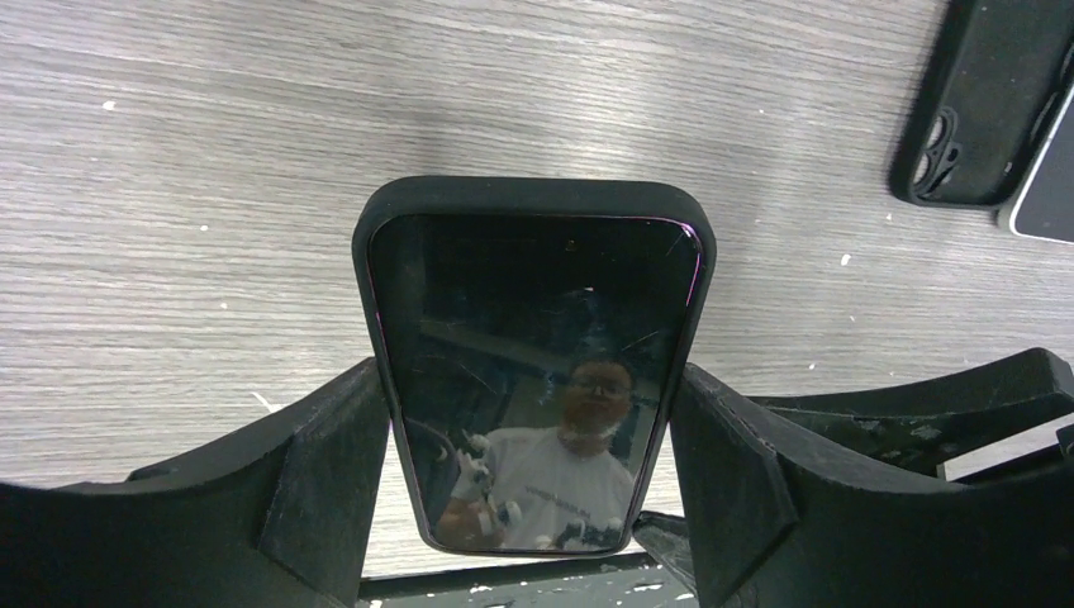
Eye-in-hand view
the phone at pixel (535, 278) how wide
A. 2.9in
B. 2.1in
A
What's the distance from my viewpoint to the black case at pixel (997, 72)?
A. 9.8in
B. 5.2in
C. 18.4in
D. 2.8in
A
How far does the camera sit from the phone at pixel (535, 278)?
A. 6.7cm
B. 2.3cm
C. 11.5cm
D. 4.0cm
C
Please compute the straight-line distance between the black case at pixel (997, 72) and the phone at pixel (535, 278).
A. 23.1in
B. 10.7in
B
